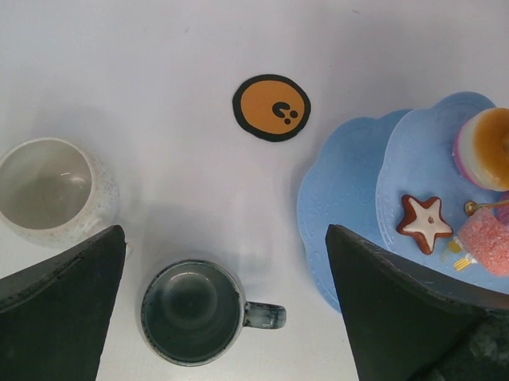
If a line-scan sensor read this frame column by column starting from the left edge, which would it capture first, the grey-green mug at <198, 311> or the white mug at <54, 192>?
the white mug
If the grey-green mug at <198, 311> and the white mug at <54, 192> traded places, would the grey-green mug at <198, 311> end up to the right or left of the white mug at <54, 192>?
left
